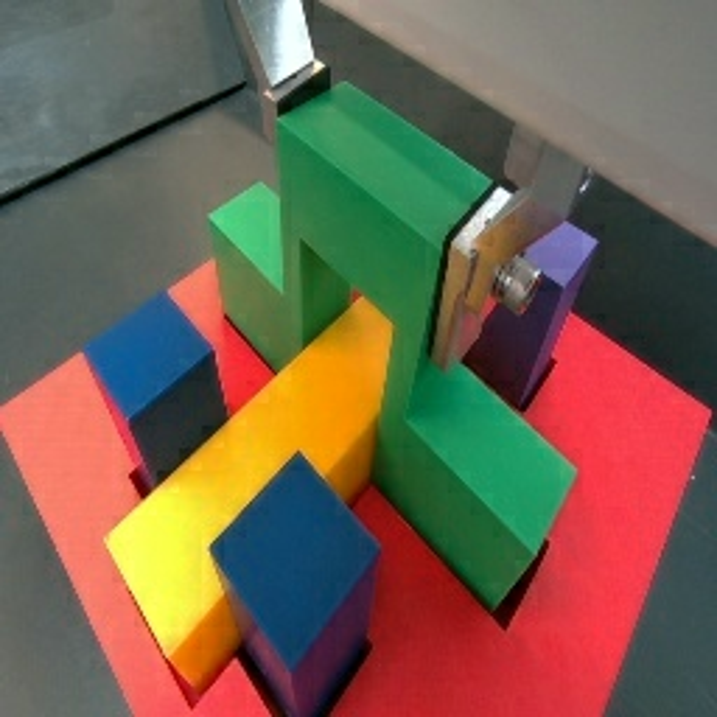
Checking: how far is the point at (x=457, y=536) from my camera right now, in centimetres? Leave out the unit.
14.9
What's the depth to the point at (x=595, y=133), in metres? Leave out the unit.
0.063
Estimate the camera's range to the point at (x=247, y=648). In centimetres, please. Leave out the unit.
14.3
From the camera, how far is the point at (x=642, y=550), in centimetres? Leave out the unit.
16.8
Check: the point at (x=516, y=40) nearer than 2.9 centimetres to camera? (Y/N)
N
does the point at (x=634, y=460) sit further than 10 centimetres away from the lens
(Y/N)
Y
